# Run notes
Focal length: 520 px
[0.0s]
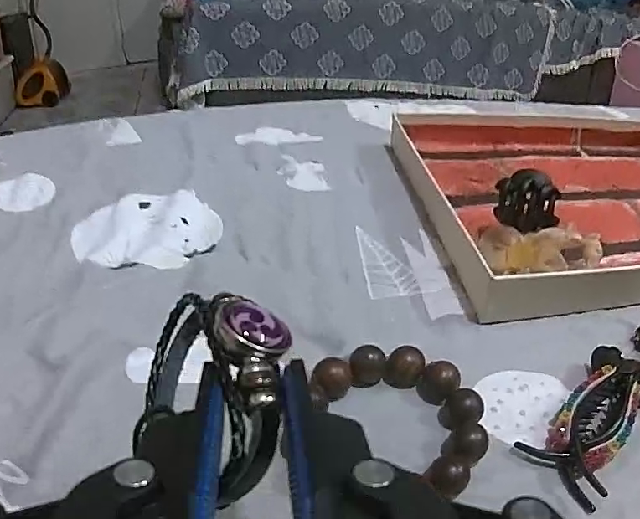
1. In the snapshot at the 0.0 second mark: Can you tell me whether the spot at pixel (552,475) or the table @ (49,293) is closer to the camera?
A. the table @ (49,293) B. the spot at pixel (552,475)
B. the spot at pixel (552,475)
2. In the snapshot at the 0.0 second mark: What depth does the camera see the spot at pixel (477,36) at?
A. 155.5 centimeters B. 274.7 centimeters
A. 155.5 centimeters
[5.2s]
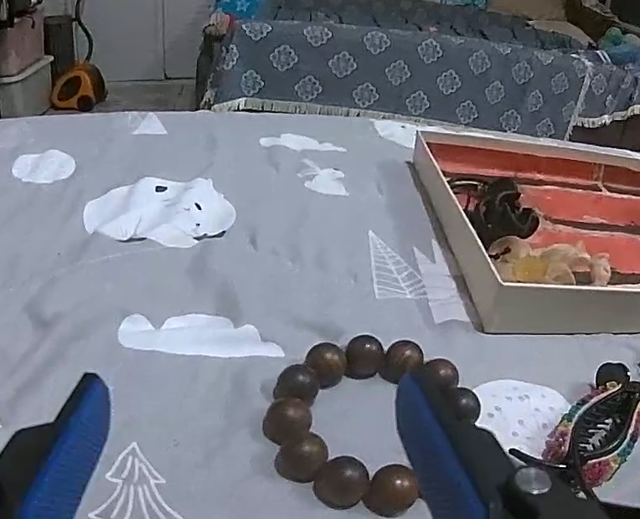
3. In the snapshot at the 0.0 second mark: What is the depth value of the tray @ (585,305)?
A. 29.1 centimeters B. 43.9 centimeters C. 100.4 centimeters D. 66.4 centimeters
A. 29.1 centimeters
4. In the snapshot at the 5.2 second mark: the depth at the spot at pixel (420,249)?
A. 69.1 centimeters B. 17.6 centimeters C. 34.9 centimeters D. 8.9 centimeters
C. 34.9 centimeters
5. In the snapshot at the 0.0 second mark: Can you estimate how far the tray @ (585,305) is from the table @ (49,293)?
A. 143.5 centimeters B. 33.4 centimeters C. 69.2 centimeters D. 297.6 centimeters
B. 33.4 centimeters
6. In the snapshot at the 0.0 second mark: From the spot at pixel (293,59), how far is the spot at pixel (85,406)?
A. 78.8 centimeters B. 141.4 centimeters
B. 141.4 centimeters
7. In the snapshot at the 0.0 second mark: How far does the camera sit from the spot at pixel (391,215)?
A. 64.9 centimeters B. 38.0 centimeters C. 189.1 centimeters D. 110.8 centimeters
B. 38.0 centimeters
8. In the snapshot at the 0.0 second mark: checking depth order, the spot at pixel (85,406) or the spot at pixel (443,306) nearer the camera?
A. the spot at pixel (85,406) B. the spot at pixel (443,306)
A. the spot at pixel (85,406)
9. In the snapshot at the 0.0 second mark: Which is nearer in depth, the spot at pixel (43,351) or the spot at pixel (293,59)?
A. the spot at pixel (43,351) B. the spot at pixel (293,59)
A. the spot at pixel (43,351)
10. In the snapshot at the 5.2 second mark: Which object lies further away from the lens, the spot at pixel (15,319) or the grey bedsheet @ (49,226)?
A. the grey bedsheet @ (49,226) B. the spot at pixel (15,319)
A. the grey bedsheet @ (49,226)
